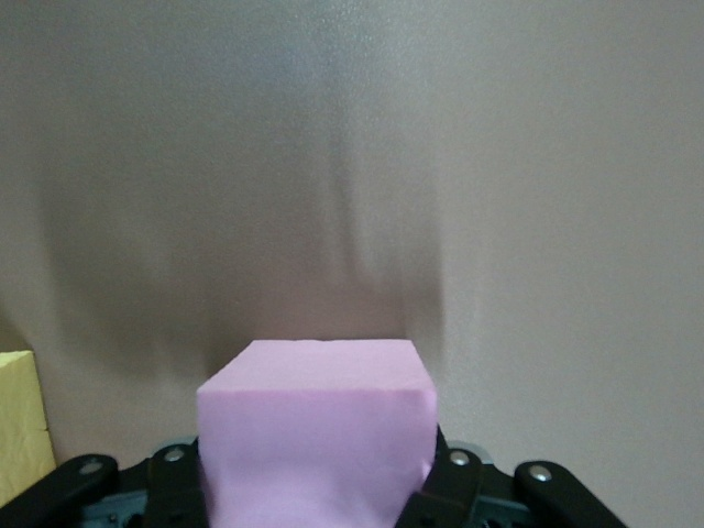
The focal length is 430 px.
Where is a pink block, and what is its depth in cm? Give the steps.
Location: (316, 429)
Edge pixels: (199, 433), (435, 433)
Size in the image = 435 - 199 = 236 px
Physical size ≈ 6.0 cm
Distance = focal length * physical size / size in the image = 430 * 6.0 / 236 = 10.9 cm
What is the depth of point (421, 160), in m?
0.163
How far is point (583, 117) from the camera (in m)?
0.166
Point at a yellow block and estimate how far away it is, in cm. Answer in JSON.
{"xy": [25, 442], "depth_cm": 15.0}
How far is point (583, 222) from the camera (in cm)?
17.2
